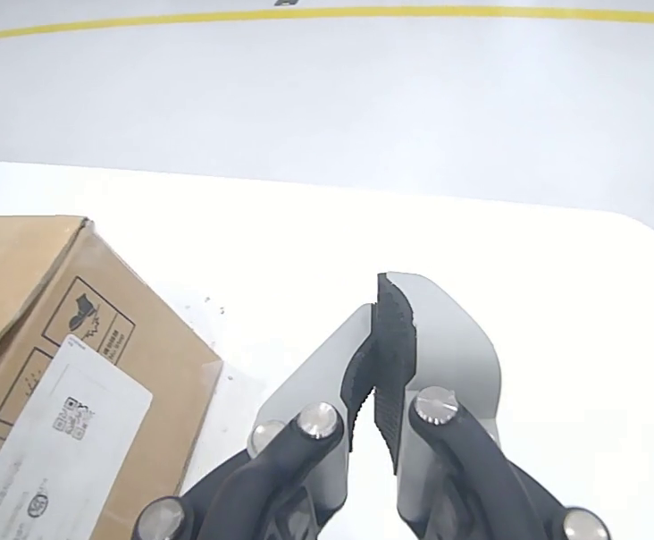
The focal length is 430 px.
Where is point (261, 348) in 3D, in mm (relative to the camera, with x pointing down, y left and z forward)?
(64, 56, 350)

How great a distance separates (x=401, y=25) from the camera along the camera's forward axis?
1843 millimetres

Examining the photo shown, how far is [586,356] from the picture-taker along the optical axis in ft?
0.923

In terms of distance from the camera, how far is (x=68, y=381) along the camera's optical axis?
21.2cm

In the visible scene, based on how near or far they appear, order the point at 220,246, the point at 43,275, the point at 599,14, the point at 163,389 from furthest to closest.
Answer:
1. the point at 599,14
2. the point at 220,246
3. the point at 163,389
4. the point at 43,275

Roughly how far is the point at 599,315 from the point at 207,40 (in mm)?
2226

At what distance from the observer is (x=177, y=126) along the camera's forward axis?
1721mm

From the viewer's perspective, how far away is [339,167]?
138.9cm

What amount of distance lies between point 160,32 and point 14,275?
8.031ft

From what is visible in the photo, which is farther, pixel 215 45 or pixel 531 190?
pixel 215 45

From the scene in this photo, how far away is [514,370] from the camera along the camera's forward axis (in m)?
0.288

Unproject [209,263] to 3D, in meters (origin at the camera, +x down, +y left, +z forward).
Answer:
(-0.004, 0.113, 0.418)

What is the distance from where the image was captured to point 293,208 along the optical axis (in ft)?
1.431

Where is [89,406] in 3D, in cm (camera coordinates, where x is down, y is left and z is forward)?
(6.9, 12.1, 22.3)

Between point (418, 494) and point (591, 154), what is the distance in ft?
4.609

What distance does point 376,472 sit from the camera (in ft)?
0.889

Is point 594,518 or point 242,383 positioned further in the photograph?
point 242,383

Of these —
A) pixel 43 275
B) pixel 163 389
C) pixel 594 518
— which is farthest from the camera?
pixel 163 389

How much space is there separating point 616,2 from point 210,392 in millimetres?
2200

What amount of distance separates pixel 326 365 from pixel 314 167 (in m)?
1.356

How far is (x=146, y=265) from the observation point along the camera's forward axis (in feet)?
1.432

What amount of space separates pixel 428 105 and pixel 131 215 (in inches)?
49.22

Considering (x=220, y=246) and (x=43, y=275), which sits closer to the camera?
(x=43, y=275)
